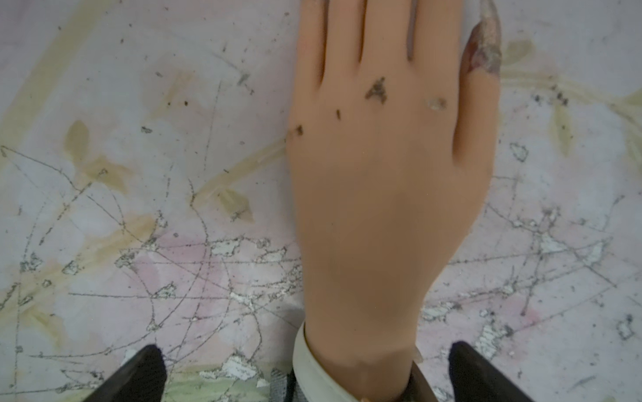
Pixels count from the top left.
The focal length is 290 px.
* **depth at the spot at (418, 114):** 0.109 m.
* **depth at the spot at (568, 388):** 0.174 m.
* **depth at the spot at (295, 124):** 0.122 m.
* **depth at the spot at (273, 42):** 0.138 m.
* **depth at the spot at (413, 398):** 0.114 m.
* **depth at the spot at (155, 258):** 0.147 m.
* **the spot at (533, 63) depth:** 0.149 m.
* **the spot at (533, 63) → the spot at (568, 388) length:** 0.167 m.
